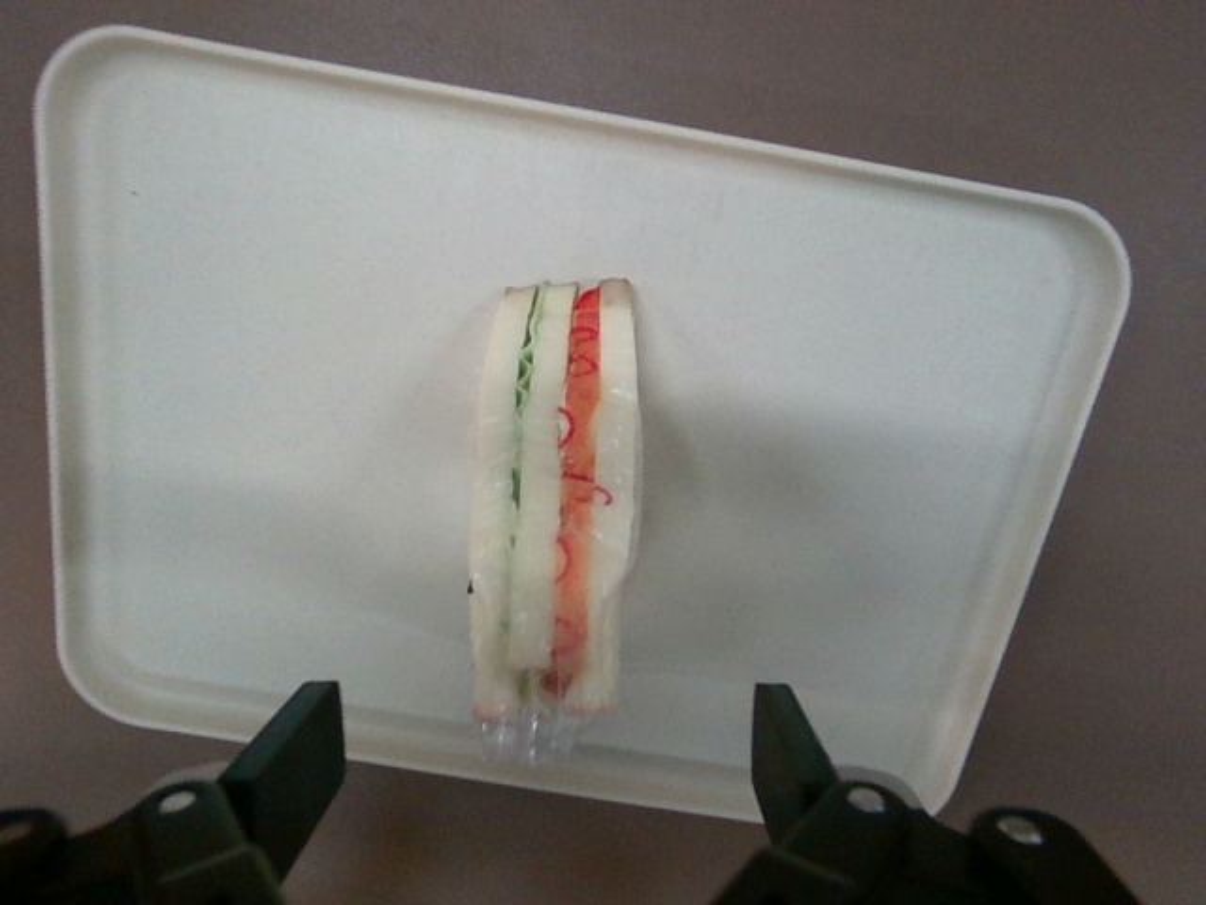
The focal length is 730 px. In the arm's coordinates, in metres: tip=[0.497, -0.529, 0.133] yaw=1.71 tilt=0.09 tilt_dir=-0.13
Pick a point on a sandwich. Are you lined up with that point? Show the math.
Sandwich: pixel (558, 500)
Going straight down, the gripper lands at: (566, 618)
Gap right in the image ≈ -0.003 m
Gap up in the image ≈ 0.029 m
Image right, in the arm's axes = (cos(yaw), sin(yaw)) = (cos(1.71), sin(1.71)) = (-0.139, 0.990)
Image up, in the arm's axes = (-sin(yaw), cos(yaw)) = (-0.990, -0.139)
Move = gap right * image right + gap up * image up = -0.003 * (-0.139, 0.990) + 0.029 * (-0.990, -0.139) = (-0.028, -0.007) m
New position = tip + move = (0.497, -0.529) + (-0.028, -0.007) = (0.469, -0.536) m
Length of the move = sqrt((-0.028)^2 + (-0.007)^2) = 0.029 m
Lined up (within 0.02 m)? 0.029 >= 0.02, so no
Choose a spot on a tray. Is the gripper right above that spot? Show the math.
Tray: pixel (264, 246)
Going straight down, the gripper lands at: (566, 618)
Gap right in the image ≈ -0.114 m
Gap up in the image ≈ 0.103 m
Image right, in the arm's axes = (cos(yaw), sin(yaw)) = (cos(1.71), sin(1.71)) = (-0.139, 0.990)
Image up, in the arm's axes = (-sin(yaw), cos(yaw)) = (-0.990, -0.139)
Move = gap right * image right + gap up * image up = -0.114 * (-0.139, 0.990) + 0.103 * (-0.990, -0.139) = (-0.086, -0.127) m
New position = tip + move = (0.497, -0.529) + (-0.086, -0.127) = (0.411, -0.656) m
Length of the move = sqrt((-0.086)^2 + (-0.127)^2) = 0.153 m
Lined up (within 0.02 m)? 0.153 >= 0.02, so no
